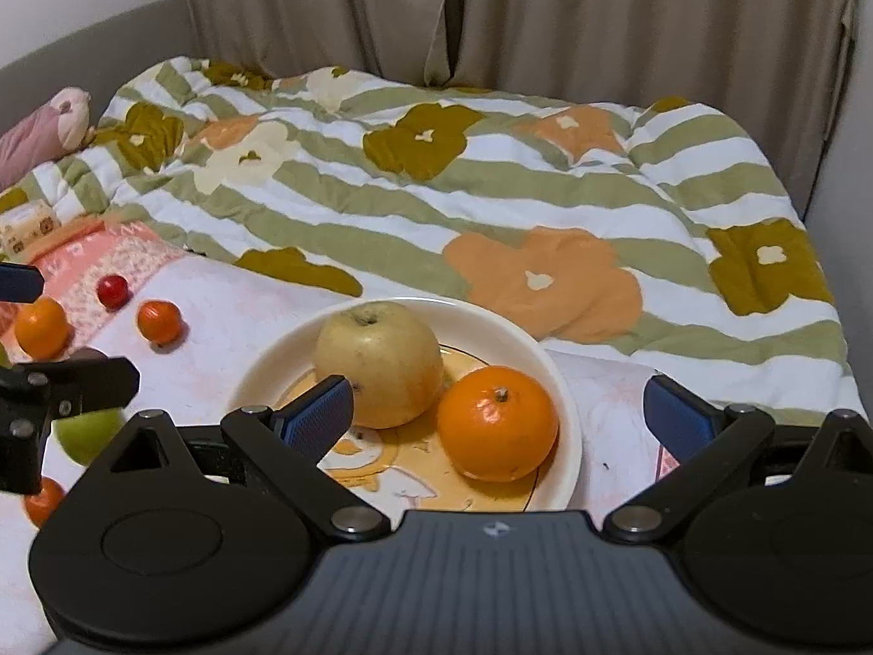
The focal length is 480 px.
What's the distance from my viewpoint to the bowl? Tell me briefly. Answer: The depth is 24.1 centimetres.
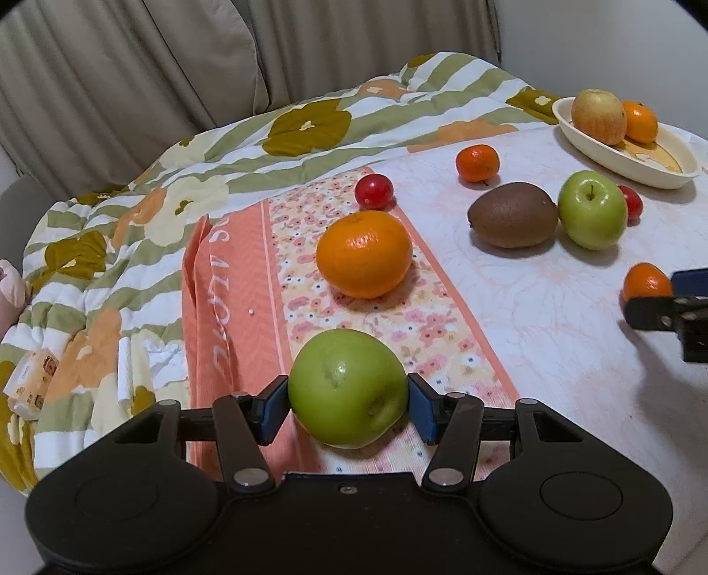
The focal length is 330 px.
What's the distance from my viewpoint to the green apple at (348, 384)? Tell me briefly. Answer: The depth is 11.9 centimetres.
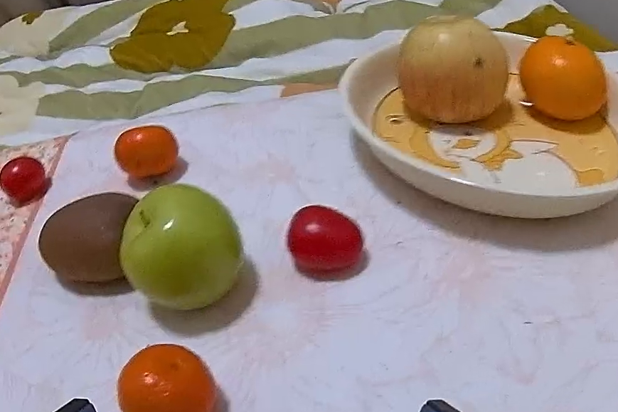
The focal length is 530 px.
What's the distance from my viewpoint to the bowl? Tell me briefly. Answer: The depth is 26.9 centimetres.
